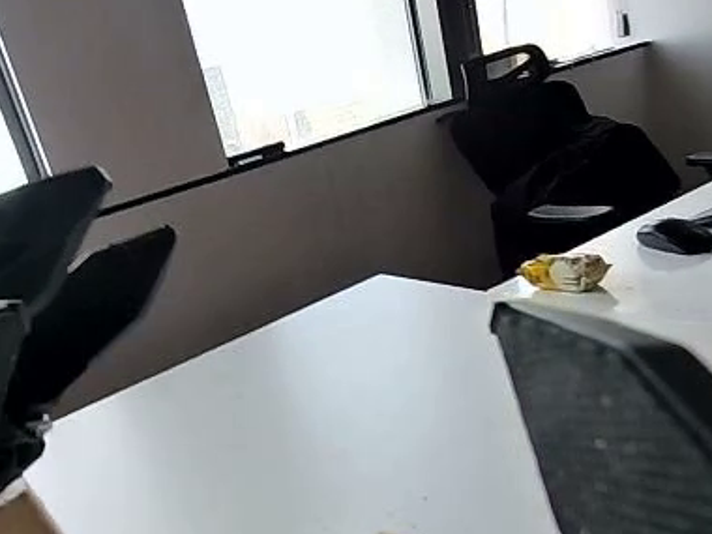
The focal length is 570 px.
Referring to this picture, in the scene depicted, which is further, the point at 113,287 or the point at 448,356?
the point at 448,356

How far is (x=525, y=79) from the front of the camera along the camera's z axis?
1.81 m

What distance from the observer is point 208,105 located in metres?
1.44

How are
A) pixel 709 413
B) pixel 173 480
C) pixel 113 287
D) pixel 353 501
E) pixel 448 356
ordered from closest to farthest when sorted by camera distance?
pixel 709 413 < pixel 113 287 < pixel 353 501 < pixel 173 480 < pixel 448 356

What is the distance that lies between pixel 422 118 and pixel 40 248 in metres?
1.72

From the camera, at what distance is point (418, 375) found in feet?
1.93

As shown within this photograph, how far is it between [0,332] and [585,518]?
8.4 cm

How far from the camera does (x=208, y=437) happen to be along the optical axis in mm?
575

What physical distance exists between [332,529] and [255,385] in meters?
0.27

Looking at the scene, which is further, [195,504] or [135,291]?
[195,504]

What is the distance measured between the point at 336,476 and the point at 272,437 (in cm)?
10.2

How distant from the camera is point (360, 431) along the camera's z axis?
0.52 metres

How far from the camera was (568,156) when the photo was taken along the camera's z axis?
1600 millimetres

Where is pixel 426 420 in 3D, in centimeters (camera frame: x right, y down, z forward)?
(6.1, 13.6, 51.0)

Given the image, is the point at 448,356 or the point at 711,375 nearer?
the point at 711,375

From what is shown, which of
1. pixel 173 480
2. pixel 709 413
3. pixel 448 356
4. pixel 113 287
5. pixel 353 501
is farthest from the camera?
pixel 448 356

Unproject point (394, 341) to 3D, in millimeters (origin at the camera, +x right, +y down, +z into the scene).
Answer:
(43, 88, 674)

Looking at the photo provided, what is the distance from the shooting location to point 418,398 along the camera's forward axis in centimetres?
55.0

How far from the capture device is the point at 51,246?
0.15 metres

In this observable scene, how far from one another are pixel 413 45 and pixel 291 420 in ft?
5.67

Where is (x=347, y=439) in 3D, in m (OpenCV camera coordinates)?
(-0.008, 0.156, 0.513)

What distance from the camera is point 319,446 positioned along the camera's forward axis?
0.51 metres

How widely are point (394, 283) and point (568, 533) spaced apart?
0.76 meters
